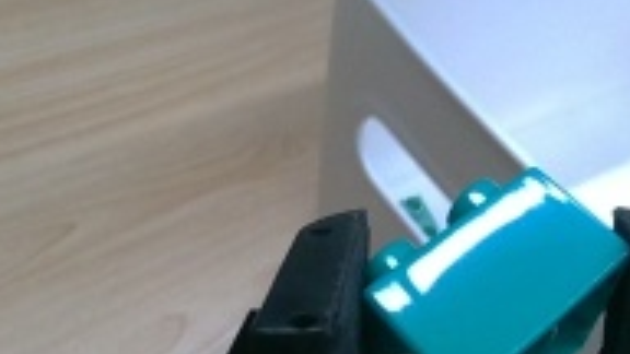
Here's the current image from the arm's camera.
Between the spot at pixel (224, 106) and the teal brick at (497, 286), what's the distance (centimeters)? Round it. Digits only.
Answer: 29
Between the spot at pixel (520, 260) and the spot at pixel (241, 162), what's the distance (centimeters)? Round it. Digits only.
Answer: 27
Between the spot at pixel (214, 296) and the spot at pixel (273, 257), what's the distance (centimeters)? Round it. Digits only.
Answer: 3
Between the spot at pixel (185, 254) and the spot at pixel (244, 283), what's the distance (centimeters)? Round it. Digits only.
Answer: 3
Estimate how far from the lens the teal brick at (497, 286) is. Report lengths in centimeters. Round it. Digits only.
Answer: 9
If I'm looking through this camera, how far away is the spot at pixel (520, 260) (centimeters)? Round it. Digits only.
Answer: 9
